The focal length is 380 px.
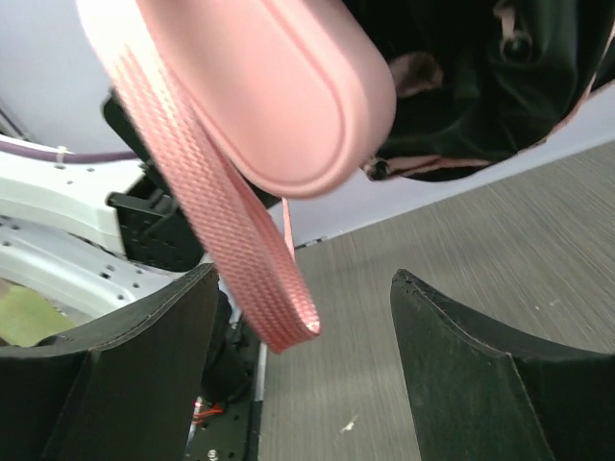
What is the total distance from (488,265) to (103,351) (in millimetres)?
463

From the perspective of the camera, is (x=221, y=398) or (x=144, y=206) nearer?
(x=144, y=206)

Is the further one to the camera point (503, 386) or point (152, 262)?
point (152, 262)

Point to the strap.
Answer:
(231, 250)

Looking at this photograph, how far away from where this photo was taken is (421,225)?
0.564 metres

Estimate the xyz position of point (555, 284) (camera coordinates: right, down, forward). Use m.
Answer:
(0.265, 0.059, 0.399)

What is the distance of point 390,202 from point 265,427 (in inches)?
15.74

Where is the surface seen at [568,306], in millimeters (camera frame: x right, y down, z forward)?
(261, 77, 375)

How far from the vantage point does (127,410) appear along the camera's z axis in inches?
3.06

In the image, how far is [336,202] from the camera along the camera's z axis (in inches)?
26.08

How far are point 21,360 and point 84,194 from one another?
0.839 feet

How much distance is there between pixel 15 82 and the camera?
0.519 m

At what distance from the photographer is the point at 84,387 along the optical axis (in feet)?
0.205

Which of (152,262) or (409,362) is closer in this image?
(409,362)

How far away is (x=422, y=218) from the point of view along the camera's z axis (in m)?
0.575

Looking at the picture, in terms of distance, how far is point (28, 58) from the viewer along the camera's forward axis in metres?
0.501

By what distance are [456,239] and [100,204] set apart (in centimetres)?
42.8

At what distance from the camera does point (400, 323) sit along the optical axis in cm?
13.3
